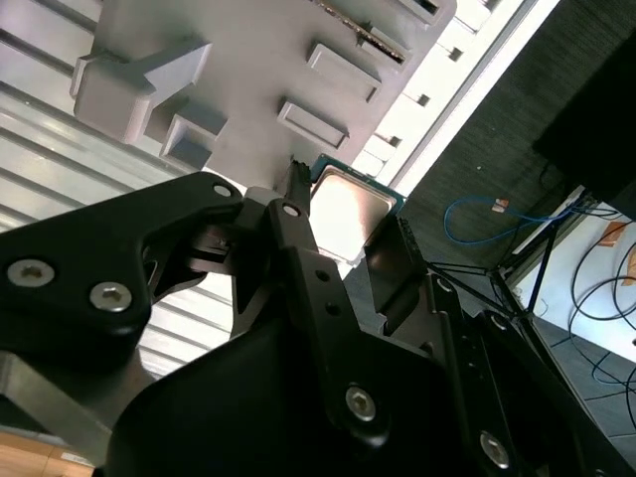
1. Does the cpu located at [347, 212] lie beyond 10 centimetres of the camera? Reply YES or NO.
YES.
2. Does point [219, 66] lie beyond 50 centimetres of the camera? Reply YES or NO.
NO.
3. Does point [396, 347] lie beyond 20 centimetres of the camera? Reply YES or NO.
NO.
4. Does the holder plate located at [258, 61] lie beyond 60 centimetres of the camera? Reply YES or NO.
NO.
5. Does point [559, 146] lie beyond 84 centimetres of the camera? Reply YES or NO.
YES.
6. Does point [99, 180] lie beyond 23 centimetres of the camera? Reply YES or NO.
YES.
